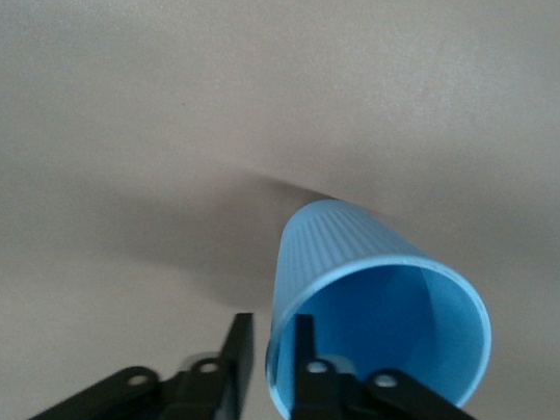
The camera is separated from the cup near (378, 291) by 21.7 cm.
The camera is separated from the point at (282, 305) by 13.4 cm.
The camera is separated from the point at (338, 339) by 19.8 cm.
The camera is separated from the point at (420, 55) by 20.7 cm.
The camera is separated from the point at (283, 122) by 21.3 cm.
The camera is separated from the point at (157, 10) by 19.2 cm.
